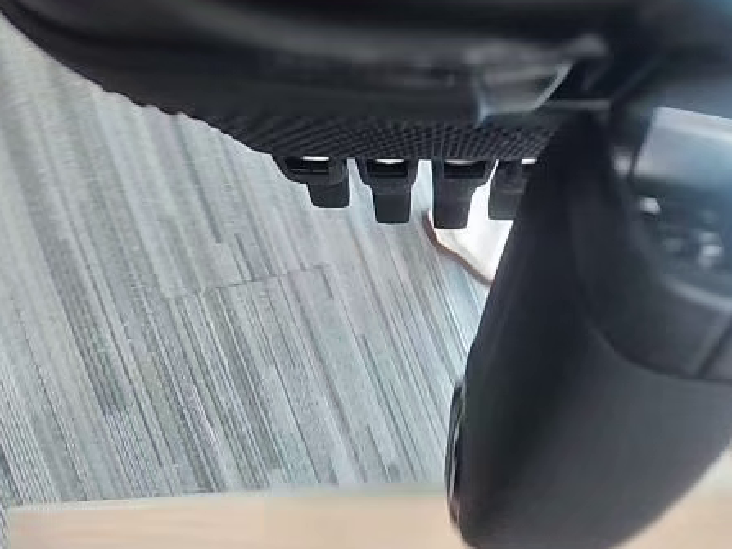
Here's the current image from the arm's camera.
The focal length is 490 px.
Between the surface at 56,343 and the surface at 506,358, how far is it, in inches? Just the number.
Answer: 28.5
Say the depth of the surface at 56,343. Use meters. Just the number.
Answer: 0.657
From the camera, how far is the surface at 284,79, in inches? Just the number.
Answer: 2.0
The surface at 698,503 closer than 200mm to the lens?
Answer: Yes.
